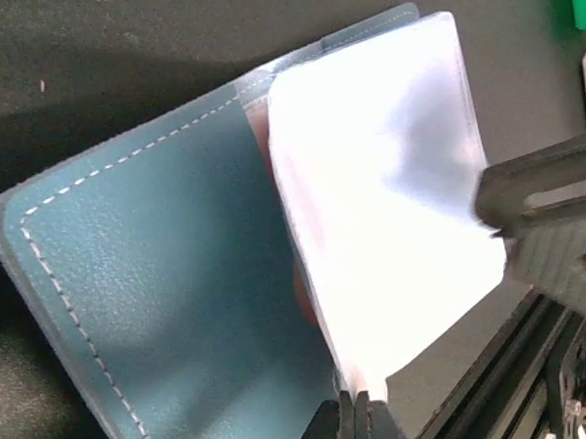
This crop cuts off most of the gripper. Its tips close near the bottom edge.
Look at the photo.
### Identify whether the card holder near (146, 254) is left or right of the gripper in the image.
Left

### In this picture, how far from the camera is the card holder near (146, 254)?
10.2 cm

